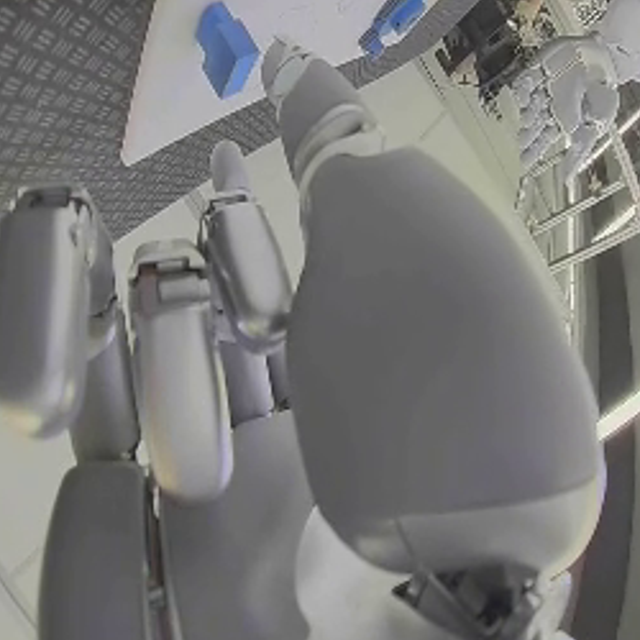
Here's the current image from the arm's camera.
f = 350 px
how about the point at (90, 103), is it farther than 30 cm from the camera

no

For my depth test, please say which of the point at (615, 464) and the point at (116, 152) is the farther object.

the point at (615, 464)

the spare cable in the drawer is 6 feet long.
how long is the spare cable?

the spare cable is 6 feet long.

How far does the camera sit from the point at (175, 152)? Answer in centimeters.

21.1 cm

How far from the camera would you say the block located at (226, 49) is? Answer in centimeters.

10.6 cm

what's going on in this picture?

a grey robot hand is seen up close, with a white surface holding a couple of blue objects beyond its fingertips.

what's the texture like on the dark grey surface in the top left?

raised crisscross tread pattern

